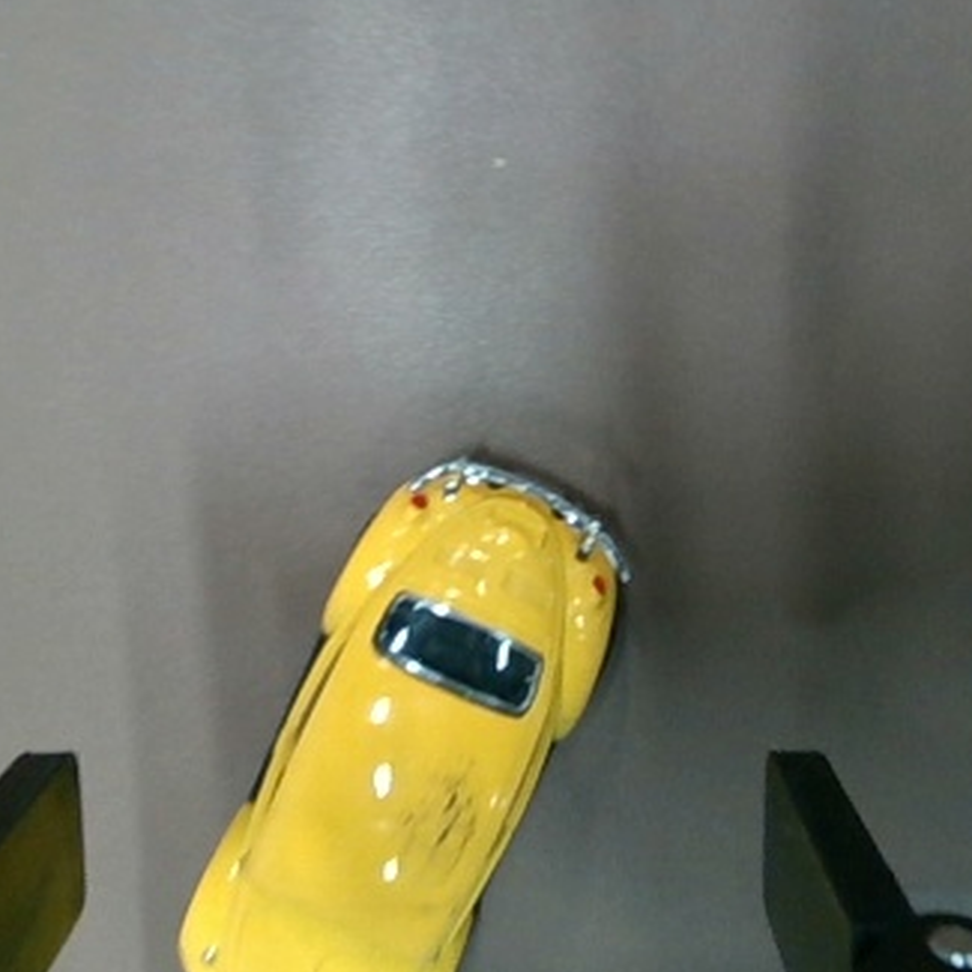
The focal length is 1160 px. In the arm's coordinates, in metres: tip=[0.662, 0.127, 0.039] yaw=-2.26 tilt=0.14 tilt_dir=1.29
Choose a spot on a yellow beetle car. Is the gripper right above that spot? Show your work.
Yellow beetle car: pixel (474, 599)
Going straight down, the gripper lands at: (431, 762)
Gap right in the image ≈ 0.005 m
Gap up in the image ≈ 0.021 m
Image right, in the arm's axes = (cos(yaw), sin(yaw)) = (cos(-2.26), sin(-2.26)) = (-0.636, -0.772)
Image up, in the arm's axes = (-sin(yaw), cos(yaw)) = (0.772, -0.636)
Move = gap right * image right + gap up * image up = 0.005 * (-0.636, -0.772) + 0.021 * (0.772, -0.636) = (0.013, -0.017) m
Goal = tip + move = (0.662, 0.127) + (0.013, -0.017) = (0.675, 0.110) m
Length of the move = sqrt(0.013^2 + (-0.017)^2) = 0.021 m
Lined up (within 0.02 m)? 0.021 >= 0.02, so no
